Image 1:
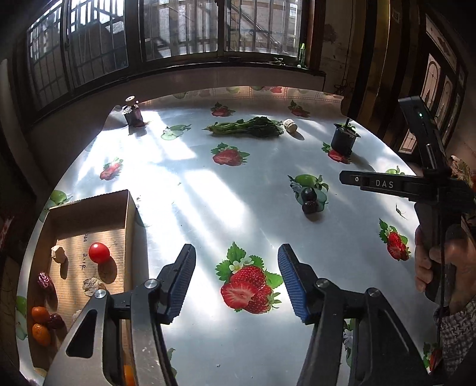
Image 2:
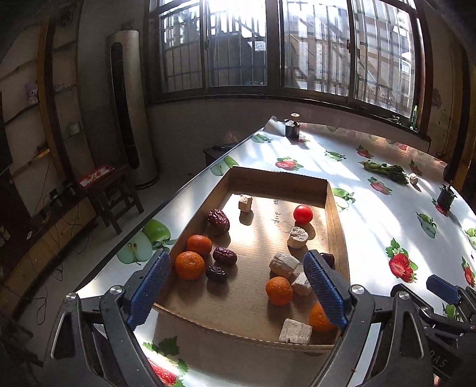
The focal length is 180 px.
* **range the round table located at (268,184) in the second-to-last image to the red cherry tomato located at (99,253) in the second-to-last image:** 11.0 inches.
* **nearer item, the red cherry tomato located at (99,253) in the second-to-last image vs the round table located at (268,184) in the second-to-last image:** The red cherry tomato.
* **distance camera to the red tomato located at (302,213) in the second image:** 10.6 inches.
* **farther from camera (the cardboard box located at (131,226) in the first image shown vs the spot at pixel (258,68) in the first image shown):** The spot at pixel (258,68) in the first image shown.
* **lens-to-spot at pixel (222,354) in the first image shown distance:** 5.4 inches.
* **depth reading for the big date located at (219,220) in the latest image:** 10.3 inches.
